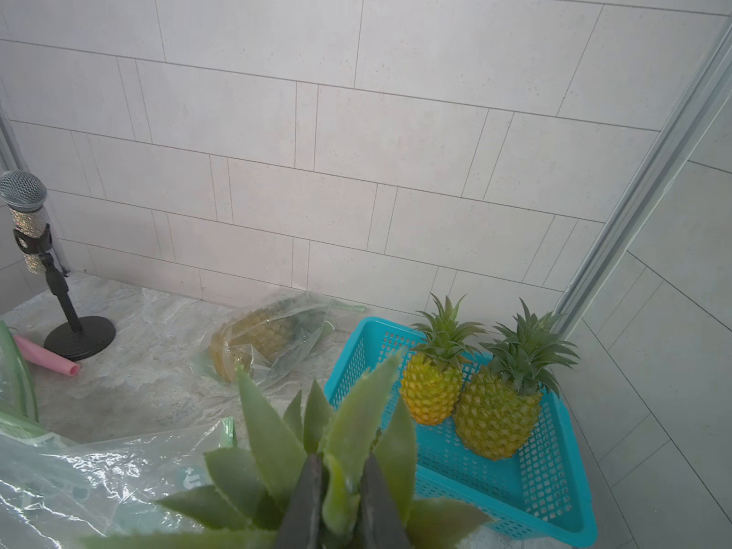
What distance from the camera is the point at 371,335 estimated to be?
0.613 m

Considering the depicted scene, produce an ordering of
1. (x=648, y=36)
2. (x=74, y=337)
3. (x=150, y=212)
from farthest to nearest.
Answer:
1. (x=150, y=212)
2. (x=74, y=337)
3. (x=648, y=36)

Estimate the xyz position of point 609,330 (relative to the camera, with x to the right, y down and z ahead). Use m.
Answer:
(0.399, 0.089, 0.547)

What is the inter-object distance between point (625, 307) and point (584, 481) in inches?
10.29

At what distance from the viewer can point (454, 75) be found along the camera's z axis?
50.1 cm

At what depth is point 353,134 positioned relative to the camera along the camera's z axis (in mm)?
549

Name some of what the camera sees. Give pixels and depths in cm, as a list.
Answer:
- smooth pink tube [46, 355]: 50.0 cm

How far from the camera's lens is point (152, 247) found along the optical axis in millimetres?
709

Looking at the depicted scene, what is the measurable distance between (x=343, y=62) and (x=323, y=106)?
0.066 m

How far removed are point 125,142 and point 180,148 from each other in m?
0.124

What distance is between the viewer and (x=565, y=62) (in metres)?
0.485

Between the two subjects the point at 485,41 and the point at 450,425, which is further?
the point at 450,425

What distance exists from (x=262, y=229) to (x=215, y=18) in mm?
332

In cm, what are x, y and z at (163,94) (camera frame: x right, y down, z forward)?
(-37.6, -30.8, 55.0)

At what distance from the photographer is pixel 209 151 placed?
587mm

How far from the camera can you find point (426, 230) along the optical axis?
2.017ft

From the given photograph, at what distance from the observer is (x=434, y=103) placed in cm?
51.9

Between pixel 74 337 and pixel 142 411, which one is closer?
pixel 142 411
